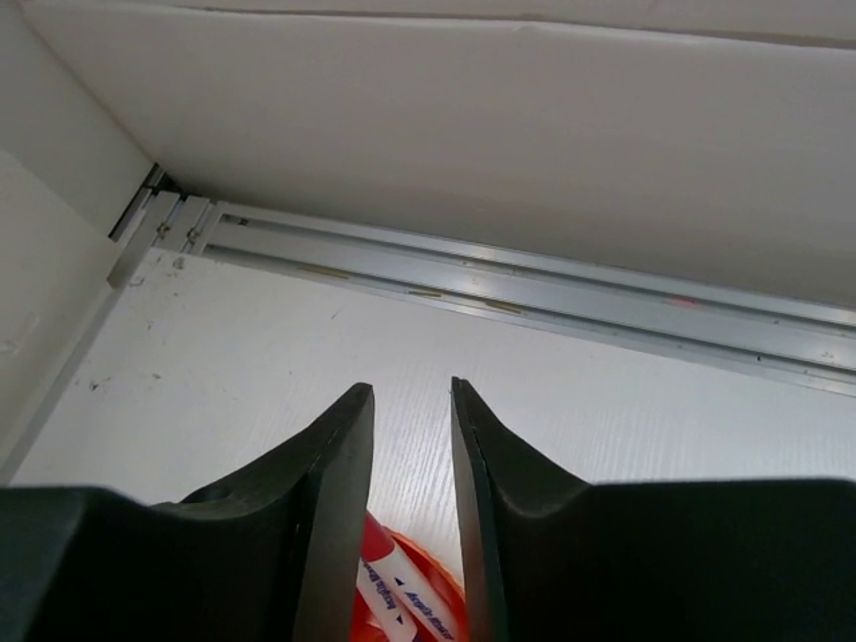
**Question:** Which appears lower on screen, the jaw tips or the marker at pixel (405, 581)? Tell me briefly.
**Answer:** The marker at pixel (405, 581) is lower in the photo.

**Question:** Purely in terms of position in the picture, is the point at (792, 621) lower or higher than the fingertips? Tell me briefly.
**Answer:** The point at (792, 621) is lower in the picture.

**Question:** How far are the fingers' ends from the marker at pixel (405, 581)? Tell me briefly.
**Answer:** The marker at pixel (405, 581) is located 3.2 inches from the end effector's fingertips.

